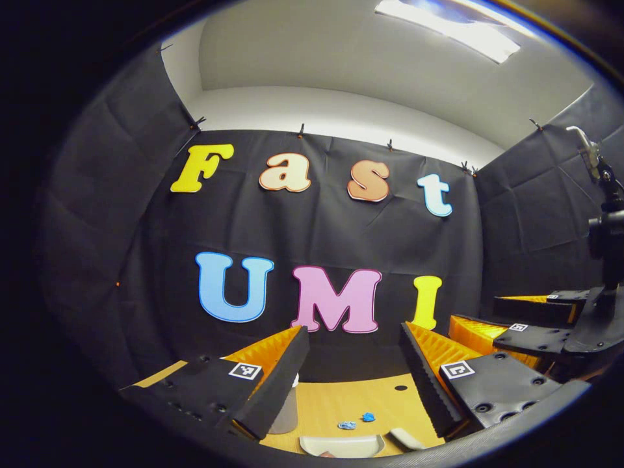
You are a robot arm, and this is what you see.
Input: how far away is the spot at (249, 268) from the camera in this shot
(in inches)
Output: 25 in
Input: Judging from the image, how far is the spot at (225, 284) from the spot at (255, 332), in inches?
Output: 8 in
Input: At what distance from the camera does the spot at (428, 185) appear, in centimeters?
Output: 77 cm
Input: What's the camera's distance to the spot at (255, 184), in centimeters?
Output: 75 cm
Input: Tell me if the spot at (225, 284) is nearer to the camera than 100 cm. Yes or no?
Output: yes
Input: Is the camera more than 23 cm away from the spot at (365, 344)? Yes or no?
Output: yes
